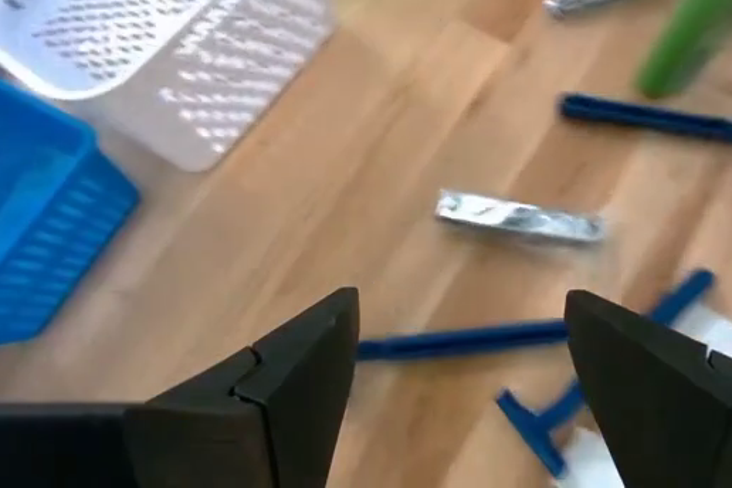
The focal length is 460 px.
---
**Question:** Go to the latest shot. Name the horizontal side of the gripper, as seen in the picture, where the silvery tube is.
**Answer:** Right.

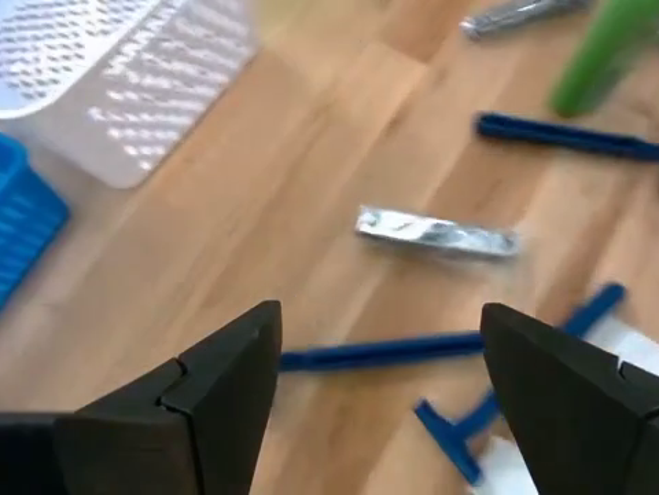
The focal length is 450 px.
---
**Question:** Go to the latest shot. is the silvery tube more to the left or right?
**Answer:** Right.

